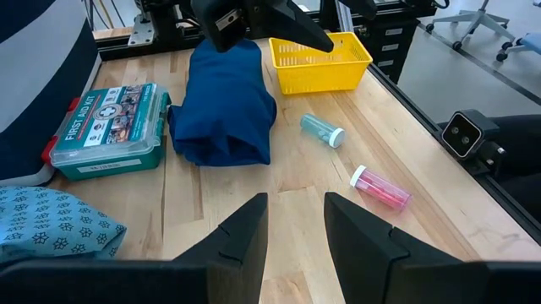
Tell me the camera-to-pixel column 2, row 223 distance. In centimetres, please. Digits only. 21.4
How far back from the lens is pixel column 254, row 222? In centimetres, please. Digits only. 7.7
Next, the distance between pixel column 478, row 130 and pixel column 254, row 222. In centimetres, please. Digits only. 33.2
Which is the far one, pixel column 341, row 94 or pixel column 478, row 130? pixel column 341, row 94
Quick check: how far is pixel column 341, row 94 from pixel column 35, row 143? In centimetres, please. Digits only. 42.3
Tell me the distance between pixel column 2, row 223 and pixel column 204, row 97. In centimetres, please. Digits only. 21.1
